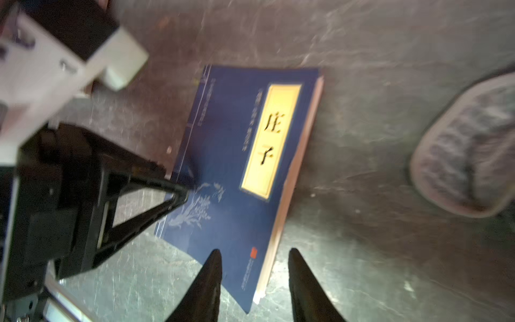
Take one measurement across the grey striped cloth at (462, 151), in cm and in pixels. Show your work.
Actual span: about 9.2 cm
Endpoints: (462, 92), (462, 215)
Span in the image = 215 - 92 = 123 px
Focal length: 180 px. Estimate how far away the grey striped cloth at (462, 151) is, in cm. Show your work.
Depth = focal length * actual span / span in the image = 180 * 9.2 / 123 = 13.5 cm
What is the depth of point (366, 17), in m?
0.175
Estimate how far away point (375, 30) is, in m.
0.172
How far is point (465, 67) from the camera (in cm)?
14.9
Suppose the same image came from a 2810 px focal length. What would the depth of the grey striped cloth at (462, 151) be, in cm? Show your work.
Depth = focal length * actual span / span in the image = 2810 * 9.2 / 123 = 210.2 cm
